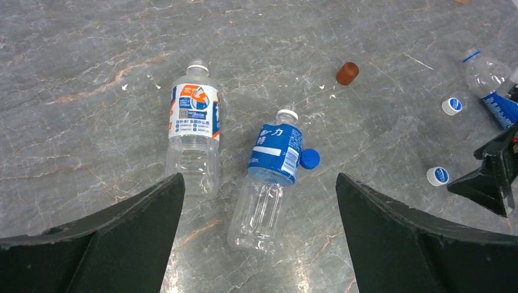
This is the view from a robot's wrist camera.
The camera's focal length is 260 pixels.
Q1. quick one: x, y, z of the blue label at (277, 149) from the camera in millimetres? axes x right, y down, z forward.
A1. (18, 2, 333)

Q2. Can you work out the 3D position of the bottle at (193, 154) relative to the camera? Please use x right, y down, z forward and give the numbers in millimetres.
A2. (-82, 8, 310)

